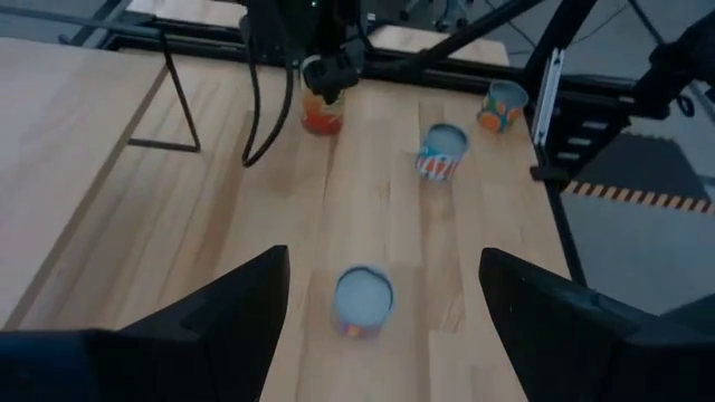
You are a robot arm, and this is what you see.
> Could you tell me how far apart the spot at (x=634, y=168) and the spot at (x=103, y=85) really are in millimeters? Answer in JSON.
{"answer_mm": 2274}
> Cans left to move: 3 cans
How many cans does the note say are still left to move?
3 cans
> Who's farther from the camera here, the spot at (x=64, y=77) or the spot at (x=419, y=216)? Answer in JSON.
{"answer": "spot at (x=419, y=216)"}
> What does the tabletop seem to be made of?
Pale wood
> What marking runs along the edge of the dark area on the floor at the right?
It has a band of slanted light and dark stripes.
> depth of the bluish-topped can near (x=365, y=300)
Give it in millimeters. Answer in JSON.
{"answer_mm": 373}
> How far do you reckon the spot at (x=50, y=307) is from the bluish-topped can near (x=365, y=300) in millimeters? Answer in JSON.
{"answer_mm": 335}
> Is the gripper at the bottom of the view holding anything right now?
No, nothing
